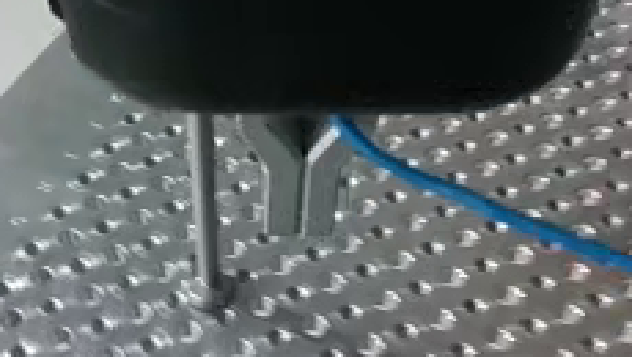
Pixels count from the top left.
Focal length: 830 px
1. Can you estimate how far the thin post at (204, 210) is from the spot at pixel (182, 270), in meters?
About 0.050 m.
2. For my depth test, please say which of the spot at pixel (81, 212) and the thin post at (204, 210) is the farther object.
The spot at pixel (81, 212).
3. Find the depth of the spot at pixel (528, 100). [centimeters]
About 39.0 cm.
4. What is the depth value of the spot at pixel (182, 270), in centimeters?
About 31.0 cm.
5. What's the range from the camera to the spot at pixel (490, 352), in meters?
About 0.295 m.
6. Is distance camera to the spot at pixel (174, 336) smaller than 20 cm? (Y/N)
N.
